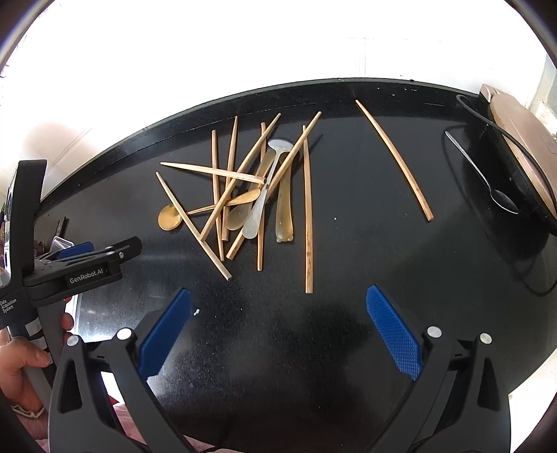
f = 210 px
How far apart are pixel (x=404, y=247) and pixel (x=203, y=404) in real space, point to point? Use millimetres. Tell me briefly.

Best guess: 301 millimeters.

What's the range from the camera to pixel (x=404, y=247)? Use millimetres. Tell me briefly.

Looks like 215 millimeters.

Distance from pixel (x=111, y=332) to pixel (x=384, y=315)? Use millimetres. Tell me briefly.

Just about 361 millimeters.

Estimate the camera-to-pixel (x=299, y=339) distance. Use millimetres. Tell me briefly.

It's roughly 201 millimeters from the lens.

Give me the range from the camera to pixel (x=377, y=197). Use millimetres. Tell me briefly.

245 millimeters or so.

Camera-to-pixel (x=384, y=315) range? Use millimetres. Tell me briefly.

The camera is 93 millimeters from pixel (x=384, y=315).

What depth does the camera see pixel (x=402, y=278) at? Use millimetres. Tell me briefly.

It's 203 millimeters away.

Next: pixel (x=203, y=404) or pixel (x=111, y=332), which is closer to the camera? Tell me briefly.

Pixel (x=203, y=404) is in front.

